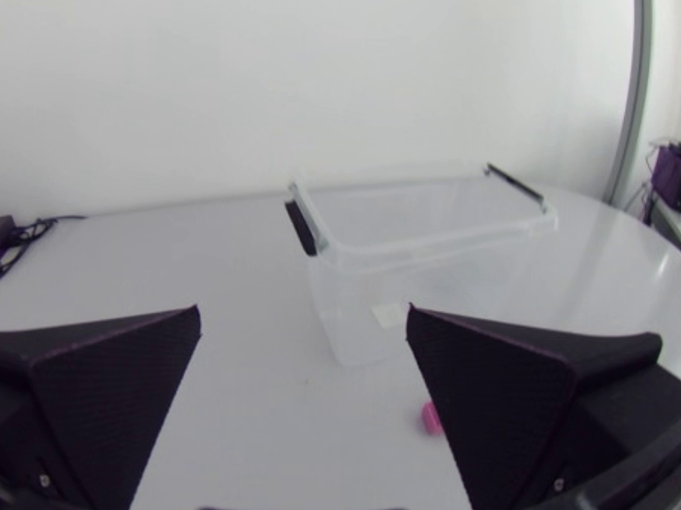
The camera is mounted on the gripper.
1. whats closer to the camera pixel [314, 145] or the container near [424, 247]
the container near [424, 247]
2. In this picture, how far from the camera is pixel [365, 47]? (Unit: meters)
approximately 0.608 m
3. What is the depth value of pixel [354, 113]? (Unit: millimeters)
approximately 688 mm
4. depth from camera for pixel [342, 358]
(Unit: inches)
approximately 14.8 in
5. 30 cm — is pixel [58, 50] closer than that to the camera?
no
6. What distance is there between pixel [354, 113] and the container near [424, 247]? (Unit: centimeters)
approximately 50.6 cm
